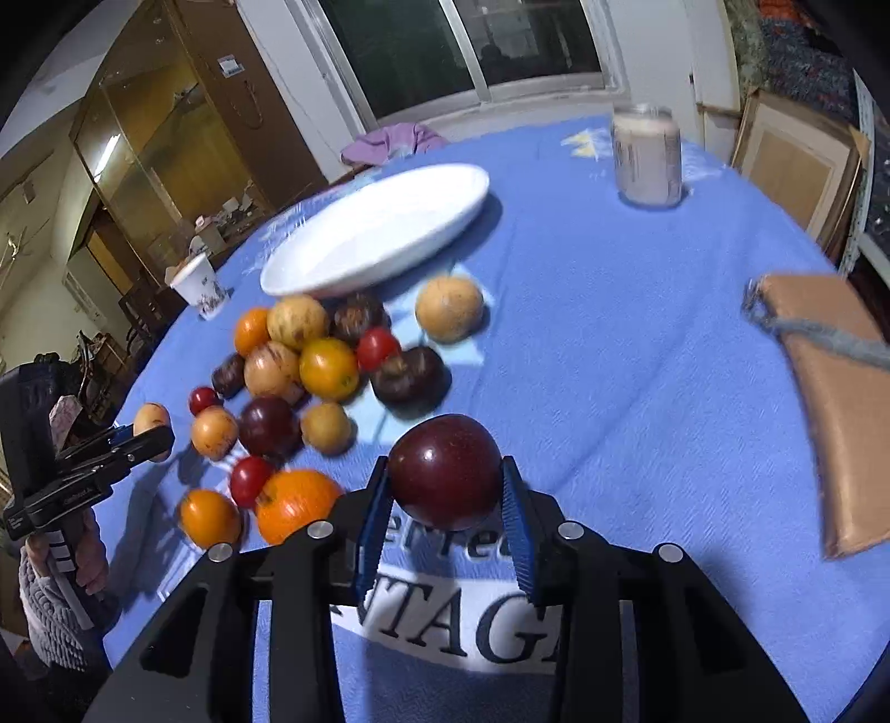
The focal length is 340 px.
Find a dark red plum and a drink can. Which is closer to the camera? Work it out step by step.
Dark red plum: pixel (445, 484), depth ≈ 10.0 cm
Drink can: pixel (648, 156), depth ≈ 19.8 cm
Compare the depths: 10.0 < 19.8
Closer to the camera: dark red plum
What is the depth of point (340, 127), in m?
1.156
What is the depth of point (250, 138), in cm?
91.1
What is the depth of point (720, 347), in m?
0.138
